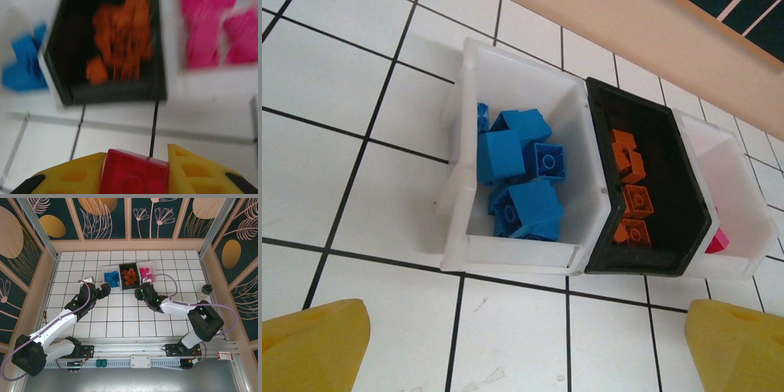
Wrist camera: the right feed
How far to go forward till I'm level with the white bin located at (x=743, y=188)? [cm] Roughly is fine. Approximately 28 centimeters.
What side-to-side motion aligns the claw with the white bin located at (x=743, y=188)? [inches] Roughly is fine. That's 10 inches right.
